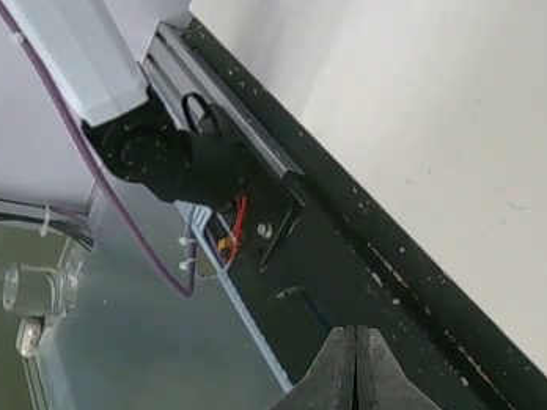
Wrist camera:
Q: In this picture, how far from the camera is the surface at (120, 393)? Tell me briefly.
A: Roughly 28.8 in from the viewpoint.
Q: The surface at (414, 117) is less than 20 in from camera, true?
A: yes
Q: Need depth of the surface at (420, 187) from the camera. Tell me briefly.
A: 16.3 in.
